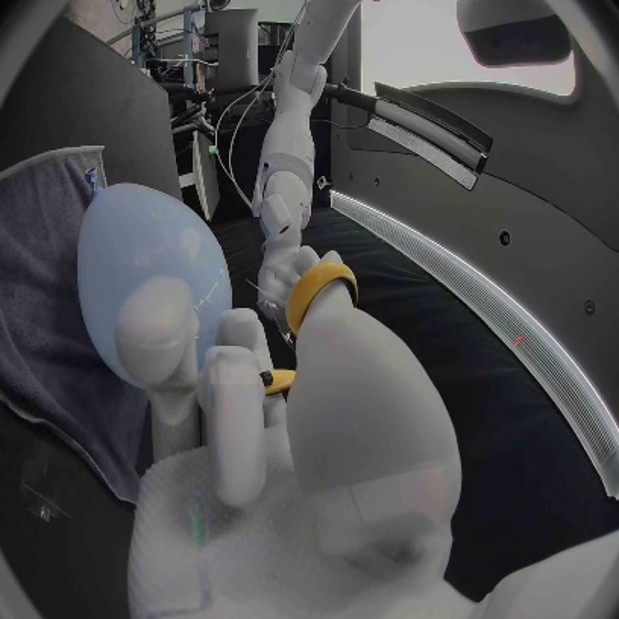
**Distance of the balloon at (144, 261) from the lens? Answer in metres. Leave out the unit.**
0.14

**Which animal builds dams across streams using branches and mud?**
Beavers build dams across streams using branches and mud.

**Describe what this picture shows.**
A pale robot hand is seen from its wrist in a dark work area, with an inflated object, a dark cloth and another robot arm beyond it.

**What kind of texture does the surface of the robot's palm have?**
Small raised bumps

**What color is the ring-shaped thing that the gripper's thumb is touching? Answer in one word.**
Yellow

